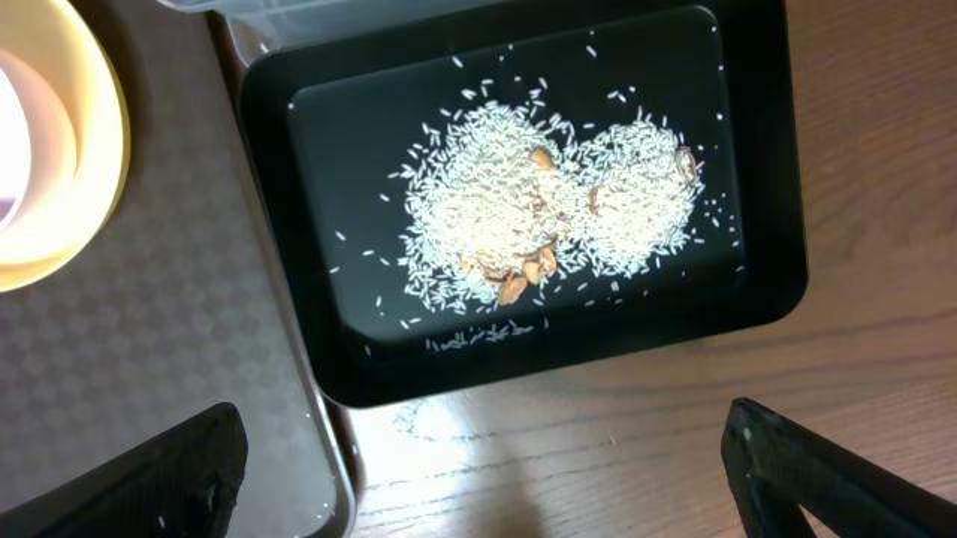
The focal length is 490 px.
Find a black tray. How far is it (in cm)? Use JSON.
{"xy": [340, 97], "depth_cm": 27.1}
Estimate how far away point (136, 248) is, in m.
0.281
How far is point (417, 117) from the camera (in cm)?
27.4
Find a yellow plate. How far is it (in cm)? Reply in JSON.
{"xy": [45, 32], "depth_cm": 25.2}
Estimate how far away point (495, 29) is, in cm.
25.6
